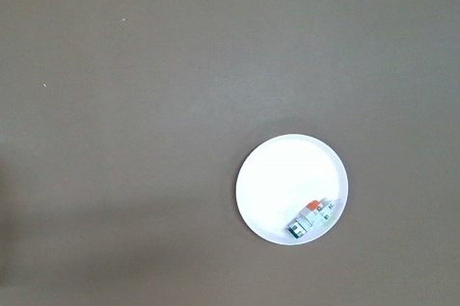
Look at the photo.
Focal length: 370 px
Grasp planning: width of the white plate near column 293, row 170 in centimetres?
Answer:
18.6 cm.
